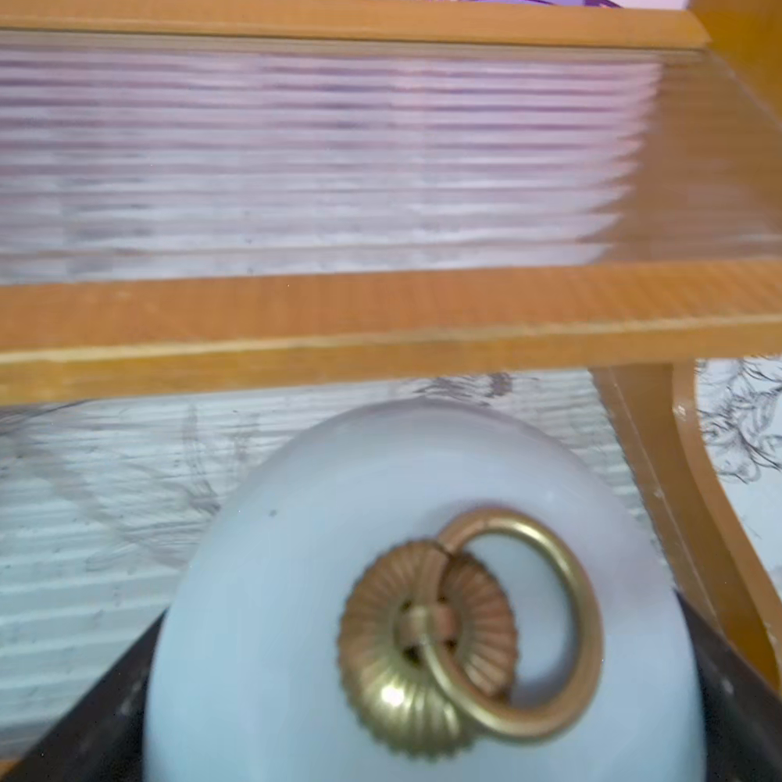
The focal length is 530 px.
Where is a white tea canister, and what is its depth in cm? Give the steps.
Position in the image: (271, 588)
Opposite edges: (174, 598), (677, 598)
Span in pixels = 677 - 174 = 503 px
Actual span ≈ 7.6 cm
Depth = focal length × actual span / span in pixels = 530 × 7.6 / 503 = 8.0 cm
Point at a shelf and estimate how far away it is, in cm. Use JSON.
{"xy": [338, 338], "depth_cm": 8.4}
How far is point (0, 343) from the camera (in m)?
0.078
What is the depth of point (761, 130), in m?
0.157
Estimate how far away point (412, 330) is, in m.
0.086
